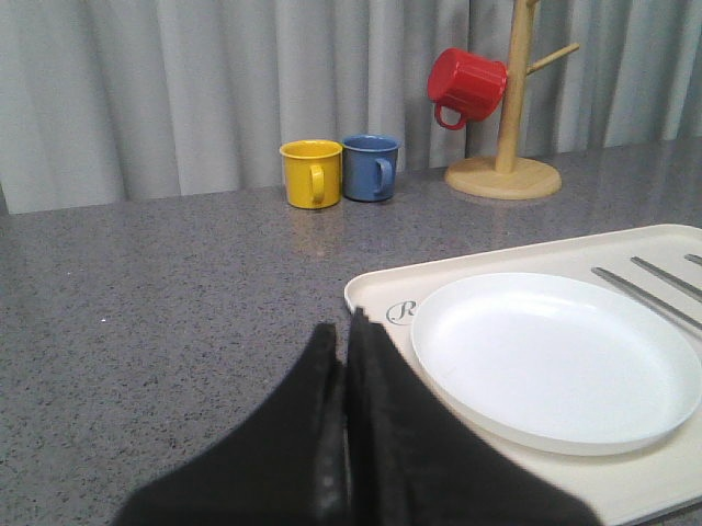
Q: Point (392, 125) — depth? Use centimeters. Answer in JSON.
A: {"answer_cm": 72.9}
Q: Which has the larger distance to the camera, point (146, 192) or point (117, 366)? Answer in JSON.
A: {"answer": "point (146, 192)"}
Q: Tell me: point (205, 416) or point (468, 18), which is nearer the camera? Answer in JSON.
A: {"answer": "point (205, 416)"}
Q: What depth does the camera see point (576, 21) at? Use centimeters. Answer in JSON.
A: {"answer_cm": 76.3}
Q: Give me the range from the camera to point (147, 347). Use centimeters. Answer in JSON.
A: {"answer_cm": 39.9}
